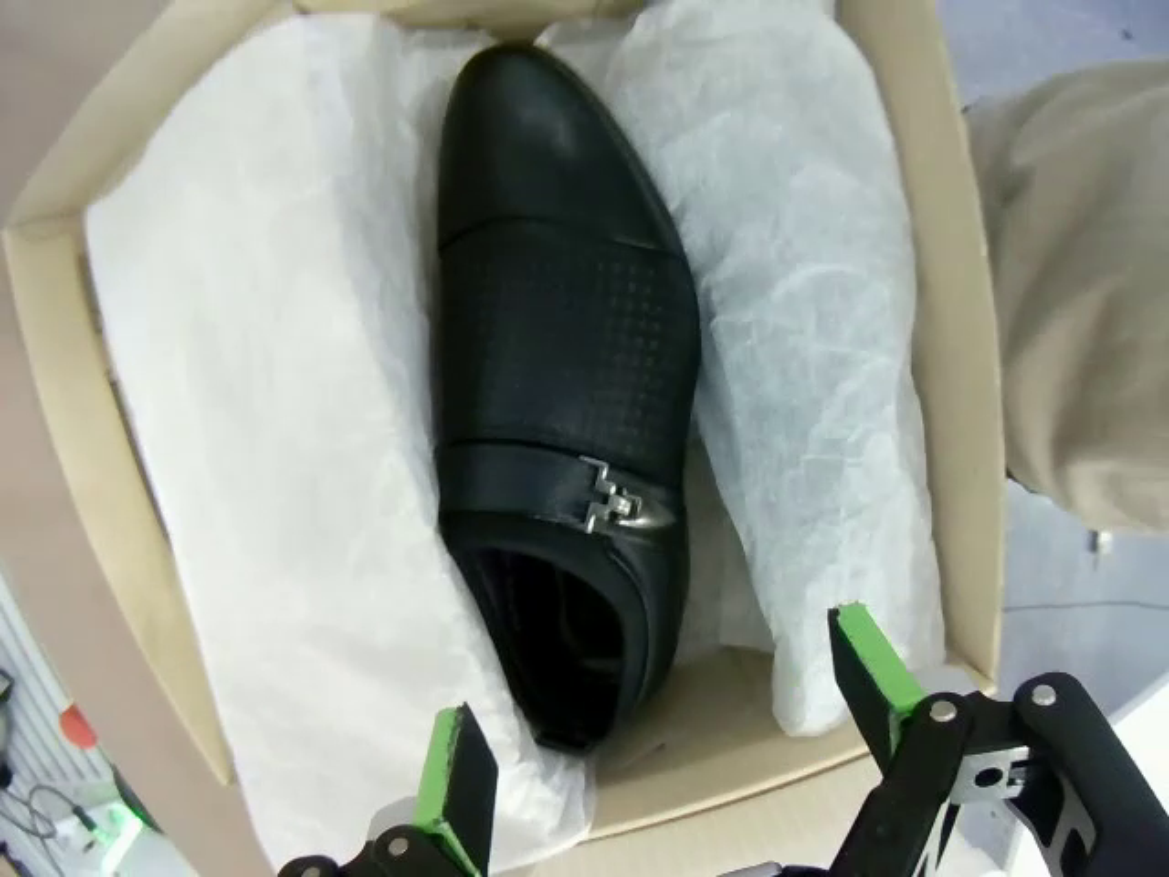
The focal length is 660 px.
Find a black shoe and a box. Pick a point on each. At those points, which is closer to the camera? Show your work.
Black shoe: at (570, 309), depth ≈ 20.7 cm
Box: at (733, 781), depth ≈ 24.8 cm
Depths: 20.7 < 24.8
Closer: black shoe
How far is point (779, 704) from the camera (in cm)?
25.6
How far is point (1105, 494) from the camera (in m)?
0.335
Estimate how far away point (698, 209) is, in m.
0.217
